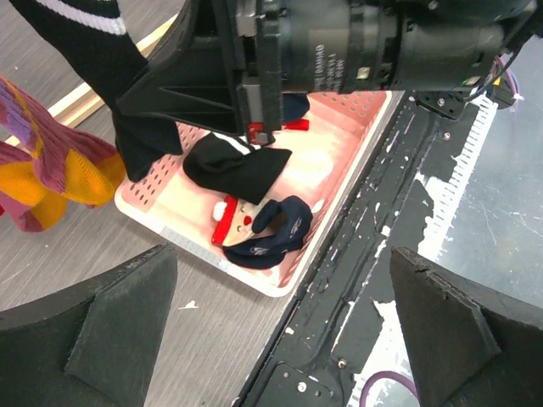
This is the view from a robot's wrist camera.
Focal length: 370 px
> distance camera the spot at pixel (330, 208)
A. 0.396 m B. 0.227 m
A
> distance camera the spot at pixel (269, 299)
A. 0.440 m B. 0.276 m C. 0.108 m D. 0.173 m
A
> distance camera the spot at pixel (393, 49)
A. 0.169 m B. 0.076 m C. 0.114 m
A
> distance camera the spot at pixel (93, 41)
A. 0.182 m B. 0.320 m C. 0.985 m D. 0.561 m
A
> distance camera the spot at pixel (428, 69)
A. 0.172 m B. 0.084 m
A
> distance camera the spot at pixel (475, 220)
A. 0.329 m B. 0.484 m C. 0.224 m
B
